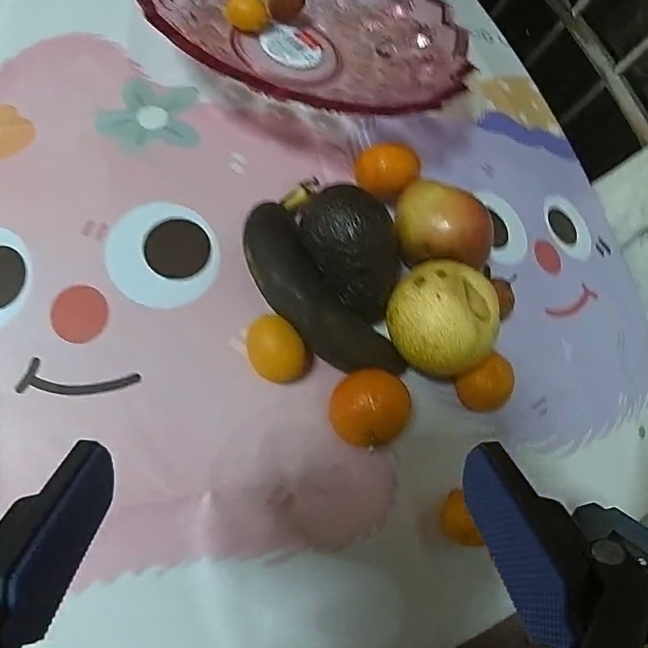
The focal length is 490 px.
Query: For grasp planning: is the width of the small orange fruit seen at <371, 403> less than 10 centimeters?
A. Yes
B. No
Result: A
Query: Considering only horizontal position, should the red apple be moved right or left to be centred in the frame?
A. left
B. right
Result: A
Query: Which direction in the image, down or up, should the small orange fruit seen at <371, 403> be moved toward the red apple?
A. up
B. down
Result: A
